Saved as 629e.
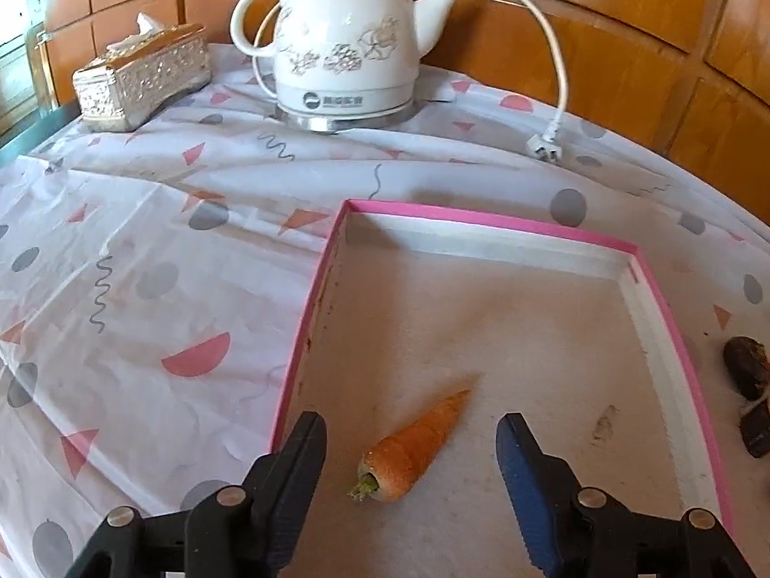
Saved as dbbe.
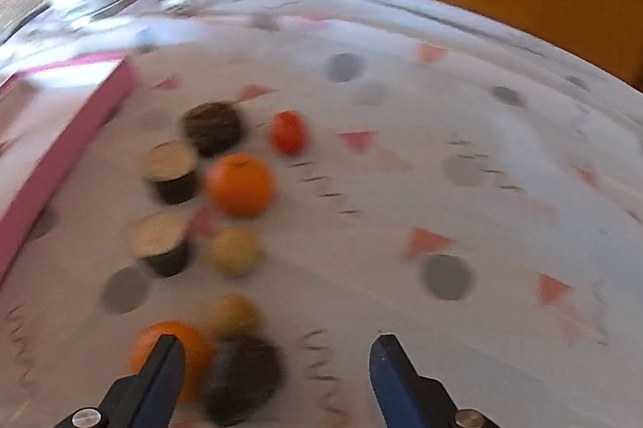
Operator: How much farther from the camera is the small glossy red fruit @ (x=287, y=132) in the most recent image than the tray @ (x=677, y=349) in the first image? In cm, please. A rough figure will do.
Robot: 8 cm
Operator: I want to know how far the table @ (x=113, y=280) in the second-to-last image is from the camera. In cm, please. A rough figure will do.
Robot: 20 cm
